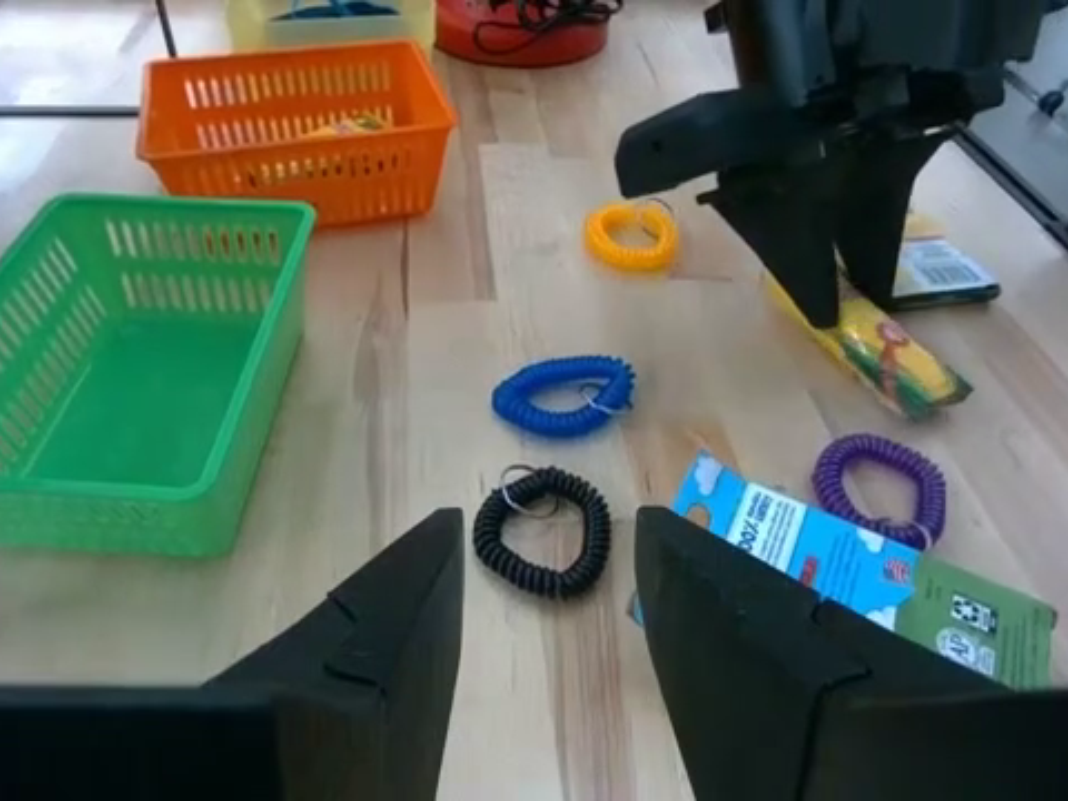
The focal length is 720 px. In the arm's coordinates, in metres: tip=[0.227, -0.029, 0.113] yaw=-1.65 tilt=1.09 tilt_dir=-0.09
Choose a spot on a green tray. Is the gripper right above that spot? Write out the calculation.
Green tray: pixel (65, 430)
Spot straight below the gripper: (514, 783)
Error right in the picture ≈ -0.176 m
Error up in the picture ≈ 0.125 m
Picture right, in the arm's axes = (cos(yaw), sin(yaw)) = (cos(-1.65), sin(-1.65)) = (-0.079, -0.997)
Picture up, in the arm's axes = (-sin(yaw), cos(yaw)) = (0.997, -0.079)
Move = error right × picture right + error up × picture up = -0.176 × (-0.079, -0.997) + 0.125 × (0.997, -0.079) = (0.139, 0.166) m
Goal = tip + move = (0.227, -0.029) + (0.139, 0.166) = (0.366, 0.137) m
Distance to move = √(0.139² + 0.166²) = 0.217 m
Lined up (within 0.02 m)? 0.217 ≥ 0.02, so no
